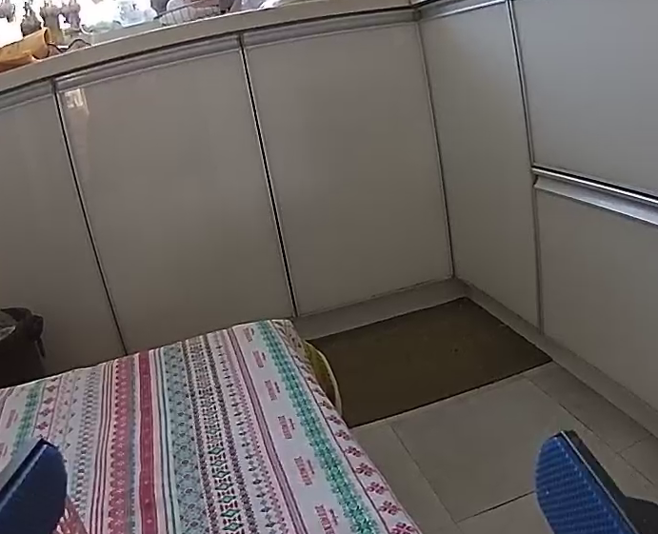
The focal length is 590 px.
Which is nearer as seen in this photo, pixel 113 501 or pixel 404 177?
pixel 113 501

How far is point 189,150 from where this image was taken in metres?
1.193

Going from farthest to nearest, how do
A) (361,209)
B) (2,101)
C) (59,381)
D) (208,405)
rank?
1. (361,209)
2. (2,101)
3. (59,381)
4. (208,405)

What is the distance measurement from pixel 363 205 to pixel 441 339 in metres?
0.353

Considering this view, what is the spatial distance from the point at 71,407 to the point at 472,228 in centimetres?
93.0

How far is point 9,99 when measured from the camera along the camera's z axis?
3.473 ft

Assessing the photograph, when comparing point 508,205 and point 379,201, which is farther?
point 379,201

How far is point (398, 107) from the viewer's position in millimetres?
1279

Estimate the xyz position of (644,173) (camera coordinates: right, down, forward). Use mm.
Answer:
(424, -126, 702)

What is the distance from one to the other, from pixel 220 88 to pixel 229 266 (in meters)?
0.389

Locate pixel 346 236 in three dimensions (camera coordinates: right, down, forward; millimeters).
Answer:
(39, -69, 1337)

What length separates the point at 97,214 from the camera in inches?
46.33

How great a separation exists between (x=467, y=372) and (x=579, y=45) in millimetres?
676

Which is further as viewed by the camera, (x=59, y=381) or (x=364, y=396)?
(x=364, y=396)

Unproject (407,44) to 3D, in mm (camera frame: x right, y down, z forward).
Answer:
(177, -498, 1243)

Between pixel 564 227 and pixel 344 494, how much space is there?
0.663 metres

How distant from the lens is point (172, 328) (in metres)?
1.291

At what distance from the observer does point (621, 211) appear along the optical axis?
2.525 ft

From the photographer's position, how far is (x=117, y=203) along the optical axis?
46.52 inches

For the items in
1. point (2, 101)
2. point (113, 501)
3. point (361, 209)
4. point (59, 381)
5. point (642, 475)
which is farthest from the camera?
point (361, 209)

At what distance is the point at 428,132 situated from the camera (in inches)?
51.65

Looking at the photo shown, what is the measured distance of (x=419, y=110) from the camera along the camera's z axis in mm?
1294

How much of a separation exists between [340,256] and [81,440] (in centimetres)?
86.0
